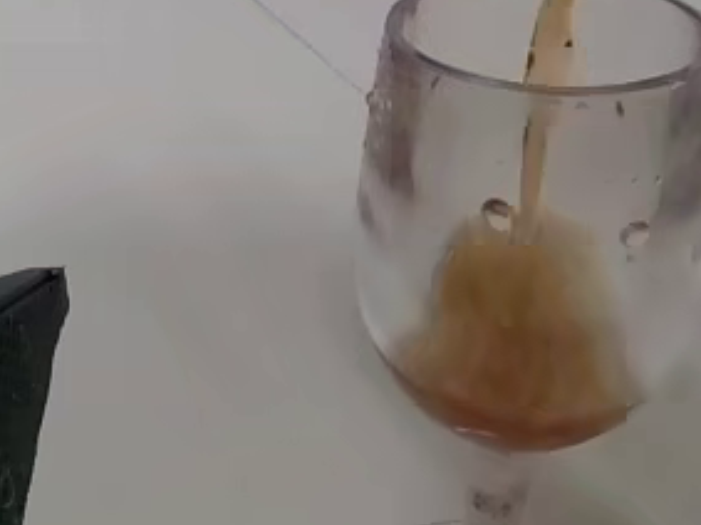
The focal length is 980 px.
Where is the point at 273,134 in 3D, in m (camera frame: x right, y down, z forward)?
(-0.038, -0.063, 0.473)

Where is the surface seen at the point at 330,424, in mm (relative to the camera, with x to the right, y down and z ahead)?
(-7, 51, 313)

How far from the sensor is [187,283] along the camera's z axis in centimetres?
37.0

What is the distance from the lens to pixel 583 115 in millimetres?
163

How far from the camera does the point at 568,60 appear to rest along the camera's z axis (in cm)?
18.9

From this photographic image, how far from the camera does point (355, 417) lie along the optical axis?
317 mm

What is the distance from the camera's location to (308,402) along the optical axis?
321 mm

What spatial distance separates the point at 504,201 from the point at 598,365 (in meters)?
0.039

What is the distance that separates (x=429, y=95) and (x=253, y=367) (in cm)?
18.2

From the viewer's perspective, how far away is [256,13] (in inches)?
24.12

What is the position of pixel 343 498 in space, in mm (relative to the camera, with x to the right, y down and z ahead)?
(-3, 69, 288)

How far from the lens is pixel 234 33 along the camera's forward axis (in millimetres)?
584

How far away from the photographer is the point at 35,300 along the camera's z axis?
0.090 meters

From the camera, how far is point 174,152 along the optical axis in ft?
1.488
